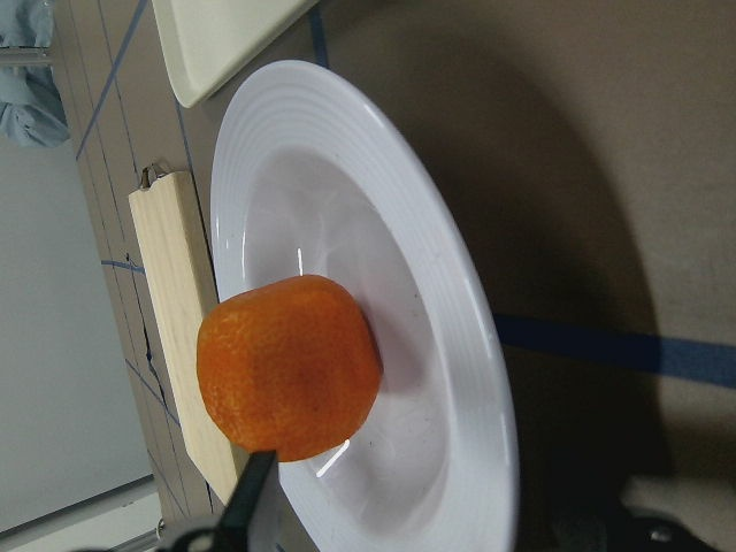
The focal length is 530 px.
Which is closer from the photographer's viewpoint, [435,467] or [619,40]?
[619,40]

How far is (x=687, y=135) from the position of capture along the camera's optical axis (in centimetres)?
11.0

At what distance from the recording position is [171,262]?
49.8cm

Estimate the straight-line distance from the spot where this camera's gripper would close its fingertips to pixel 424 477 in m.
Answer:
0.050

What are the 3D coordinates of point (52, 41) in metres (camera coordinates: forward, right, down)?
(1.083, -0.648, -0.478)

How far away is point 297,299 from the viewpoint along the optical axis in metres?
0.201

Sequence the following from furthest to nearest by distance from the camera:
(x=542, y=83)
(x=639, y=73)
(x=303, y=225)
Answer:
1. (x=303, y=225)
2. (x=542, y=83)
3. (x=639, y=73)

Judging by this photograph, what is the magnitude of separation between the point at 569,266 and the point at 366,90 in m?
0.106

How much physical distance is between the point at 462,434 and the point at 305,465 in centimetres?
14.9

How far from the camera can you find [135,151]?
610mm

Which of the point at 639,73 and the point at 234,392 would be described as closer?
the point at 639,73

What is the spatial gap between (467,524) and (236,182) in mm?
179

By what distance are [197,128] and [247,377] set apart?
266 mm

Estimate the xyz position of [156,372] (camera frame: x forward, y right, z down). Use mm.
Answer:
(844, -337, 151)

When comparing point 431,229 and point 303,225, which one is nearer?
point 431,229

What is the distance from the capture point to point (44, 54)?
44.78 inches

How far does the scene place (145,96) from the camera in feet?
1.666

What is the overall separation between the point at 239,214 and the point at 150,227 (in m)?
0.324

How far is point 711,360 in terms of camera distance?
116 mm

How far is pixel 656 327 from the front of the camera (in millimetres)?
125

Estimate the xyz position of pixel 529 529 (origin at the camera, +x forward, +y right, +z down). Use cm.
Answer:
(17.9, 5.3, 8.5)

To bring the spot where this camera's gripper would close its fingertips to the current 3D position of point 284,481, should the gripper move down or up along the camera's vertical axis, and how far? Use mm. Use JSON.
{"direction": "down", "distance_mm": 52}

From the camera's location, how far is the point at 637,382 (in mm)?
132

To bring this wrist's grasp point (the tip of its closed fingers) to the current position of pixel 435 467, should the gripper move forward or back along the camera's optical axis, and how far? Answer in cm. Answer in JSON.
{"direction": "forward", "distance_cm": 4.0}

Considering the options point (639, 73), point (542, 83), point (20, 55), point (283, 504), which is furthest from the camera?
point (20, 55)

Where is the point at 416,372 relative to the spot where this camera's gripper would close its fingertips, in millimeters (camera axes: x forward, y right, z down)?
(49, 6, -20)
